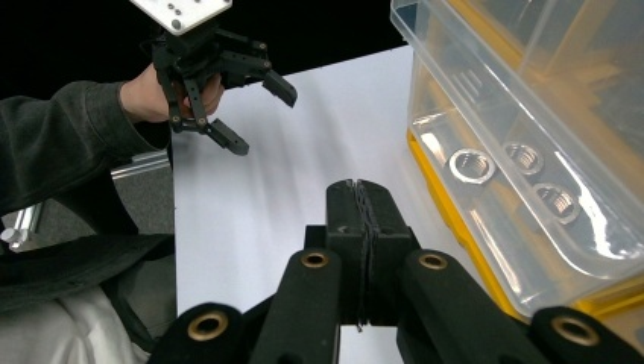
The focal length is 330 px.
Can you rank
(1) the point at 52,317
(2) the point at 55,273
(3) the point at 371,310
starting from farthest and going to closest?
(2) the point at 55,273 → (1) the point at 52,317 → (3) the point at 371,310

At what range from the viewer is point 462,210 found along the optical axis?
1.137 feet

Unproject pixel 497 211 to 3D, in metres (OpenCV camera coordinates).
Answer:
(0.144, 0.024, 0.270)

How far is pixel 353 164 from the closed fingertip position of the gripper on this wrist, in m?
0.327

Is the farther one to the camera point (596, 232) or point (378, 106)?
point (378, 106)

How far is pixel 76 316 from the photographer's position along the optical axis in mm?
391

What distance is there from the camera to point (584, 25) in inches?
6.83

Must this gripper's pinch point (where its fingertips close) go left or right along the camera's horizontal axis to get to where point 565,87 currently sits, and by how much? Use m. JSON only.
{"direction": "right", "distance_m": 0.130}

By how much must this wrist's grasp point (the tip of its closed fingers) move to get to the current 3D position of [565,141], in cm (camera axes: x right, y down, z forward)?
(13.3, -3.0, 7.8)

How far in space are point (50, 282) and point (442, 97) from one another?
51.0 cm

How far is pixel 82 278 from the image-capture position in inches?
16.65

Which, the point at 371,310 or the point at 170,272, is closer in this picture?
the point at 371,310

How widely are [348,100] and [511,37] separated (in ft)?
0.973

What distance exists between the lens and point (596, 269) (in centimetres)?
19.8

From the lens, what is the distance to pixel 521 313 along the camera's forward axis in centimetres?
28.3

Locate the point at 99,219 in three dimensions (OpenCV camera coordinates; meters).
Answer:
(-0.370, 0.062, 0.546)

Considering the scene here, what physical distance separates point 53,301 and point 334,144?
394 millimetres

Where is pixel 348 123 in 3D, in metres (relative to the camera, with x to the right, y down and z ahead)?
(0.038, -0.084, 0.476)

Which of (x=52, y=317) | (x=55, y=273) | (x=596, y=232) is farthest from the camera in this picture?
(x=55, y=273)

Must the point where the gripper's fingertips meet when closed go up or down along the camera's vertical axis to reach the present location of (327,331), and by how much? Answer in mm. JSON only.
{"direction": "down", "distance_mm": 17}

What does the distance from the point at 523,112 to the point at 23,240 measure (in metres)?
1.360

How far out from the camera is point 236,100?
52.0cm

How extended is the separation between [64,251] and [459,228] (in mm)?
549

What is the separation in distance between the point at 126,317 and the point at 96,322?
0.037 metres

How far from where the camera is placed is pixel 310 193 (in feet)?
1.370

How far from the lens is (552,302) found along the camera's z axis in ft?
0.758

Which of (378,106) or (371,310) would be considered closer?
(371,310)
